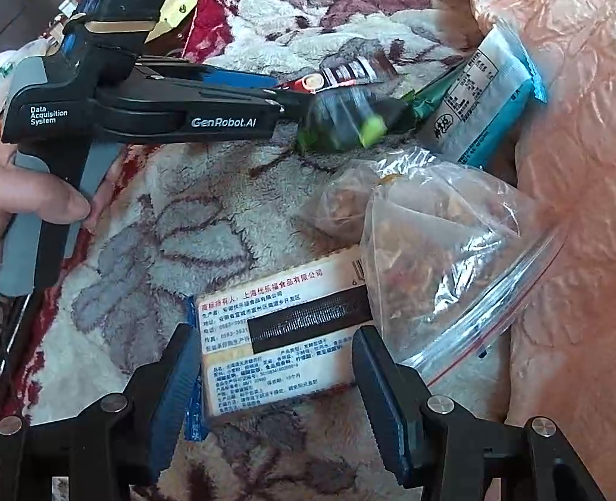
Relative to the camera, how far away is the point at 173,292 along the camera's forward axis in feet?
0.63

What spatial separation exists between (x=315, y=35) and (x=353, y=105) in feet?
0.56

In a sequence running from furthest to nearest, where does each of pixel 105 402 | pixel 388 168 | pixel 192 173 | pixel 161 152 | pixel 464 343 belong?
pixel 161 152 → pixel 192 173 → pixel 388 168 → pixel 464 343 → pixel 105 402

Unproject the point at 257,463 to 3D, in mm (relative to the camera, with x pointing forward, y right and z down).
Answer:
(141, -20, 94)

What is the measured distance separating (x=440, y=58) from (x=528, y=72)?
0.384 ft

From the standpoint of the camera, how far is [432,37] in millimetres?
241

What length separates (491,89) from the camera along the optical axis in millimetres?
132

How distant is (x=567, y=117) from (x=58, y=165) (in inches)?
7.89

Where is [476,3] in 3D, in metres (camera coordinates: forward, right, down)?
(0.188, 0.119, -0.165)

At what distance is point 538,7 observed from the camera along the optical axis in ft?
0.41

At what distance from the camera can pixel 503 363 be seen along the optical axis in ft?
0.43

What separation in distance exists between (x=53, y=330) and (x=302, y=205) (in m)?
0.22

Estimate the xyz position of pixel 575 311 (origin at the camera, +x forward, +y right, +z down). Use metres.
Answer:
(0.106, 0.098, 0.022)

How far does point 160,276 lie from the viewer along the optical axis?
0.659 feet

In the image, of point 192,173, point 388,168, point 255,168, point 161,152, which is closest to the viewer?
point 388,168

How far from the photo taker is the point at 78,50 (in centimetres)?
10.5

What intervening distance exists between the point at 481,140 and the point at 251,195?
4.98 inches

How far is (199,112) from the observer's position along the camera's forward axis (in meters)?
0.13

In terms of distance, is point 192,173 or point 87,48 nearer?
point 87,48

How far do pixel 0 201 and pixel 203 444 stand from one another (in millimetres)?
142

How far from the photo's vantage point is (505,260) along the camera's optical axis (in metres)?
0.10

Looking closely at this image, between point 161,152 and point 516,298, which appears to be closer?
point 516,298
